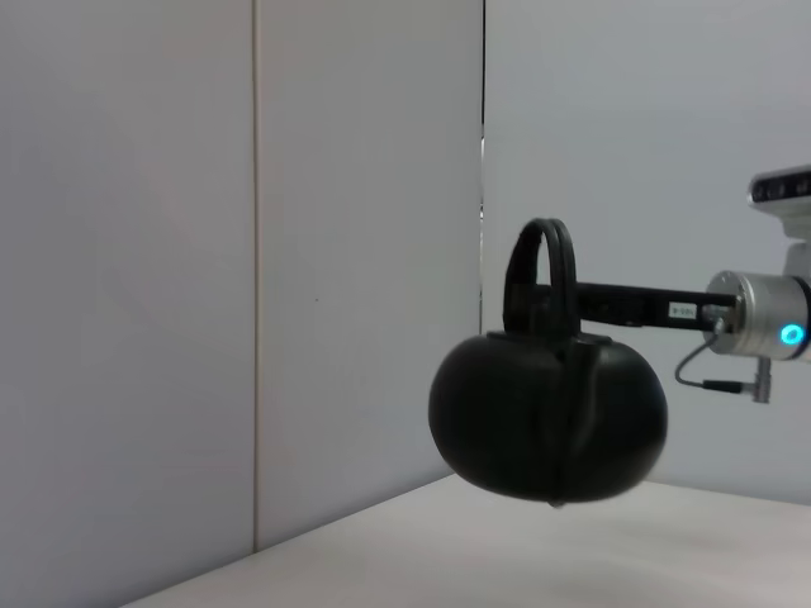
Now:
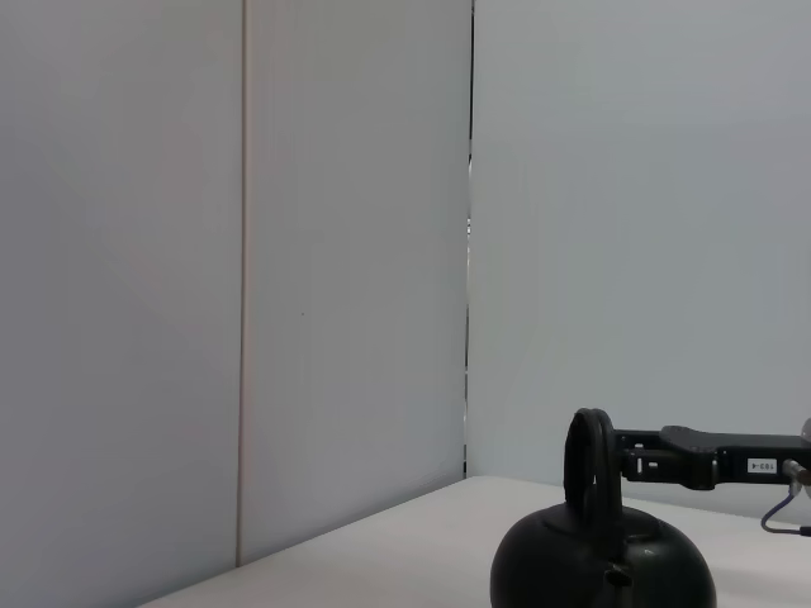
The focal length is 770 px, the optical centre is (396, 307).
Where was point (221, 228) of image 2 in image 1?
[231, 215]
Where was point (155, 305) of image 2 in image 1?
[167, 293]
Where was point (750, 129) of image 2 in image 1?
[766, 110]
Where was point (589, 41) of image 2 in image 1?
[601, 21]
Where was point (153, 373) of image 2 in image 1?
[166, 360]
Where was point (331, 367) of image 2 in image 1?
[343, 354]
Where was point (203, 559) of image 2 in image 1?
[218, 545]
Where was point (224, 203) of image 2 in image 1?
[235, 189]
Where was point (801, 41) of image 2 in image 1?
out of view
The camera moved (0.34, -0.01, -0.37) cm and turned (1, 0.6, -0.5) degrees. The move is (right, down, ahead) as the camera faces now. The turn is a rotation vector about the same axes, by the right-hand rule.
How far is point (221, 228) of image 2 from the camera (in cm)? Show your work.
In image 1: (231, 215)
Lens distortion: small
Without the rotation = (231, 215) rotated by (-1, -0.6, 0.5) degrees = (224, 227)
Disparity in x = 224 - 221 = 3 px, too small to triangulate
Depth ≈ 62.2 cm
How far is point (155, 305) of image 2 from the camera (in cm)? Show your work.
In image 1: (167, 293)
Lens distortion: small
Without the rotation = (167, 293) rotated by (-1, -0.6, 0.5) degrees = (158, 304)
Disparity in x = 158 - 155 = 3 px, too small to triangulate
Depth ≈ 57.2 cm
